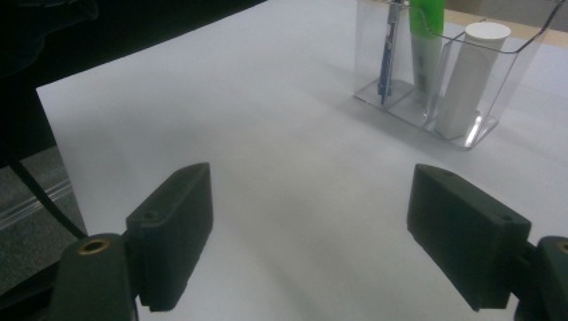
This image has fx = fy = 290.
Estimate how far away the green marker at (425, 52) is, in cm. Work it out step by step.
Real span: about 2.0 cm
Edge pixels: (413, 52), (440, 52)
Span in pixels = 440 - 413 = 27 px
Depth = focal length * real span / span in pixels = 290 * 2.0 / 27 = 21.5 cm
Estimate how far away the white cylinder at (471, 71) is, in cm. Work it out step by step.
Real span: about 8.7 cm
Edge pixels: (446, 136), (490, 23)
Span in pixels = sqrt((490 - 446)^2 + (136 - 23)^2) = 121 px
Depth = focal length * real span / span in pixels = 290 * 8.7 / 121 = 20.9 cm
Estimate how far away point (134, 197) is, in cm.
24.6
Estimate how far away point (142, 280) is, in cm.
6.6
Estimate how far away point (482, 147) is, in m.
0.241
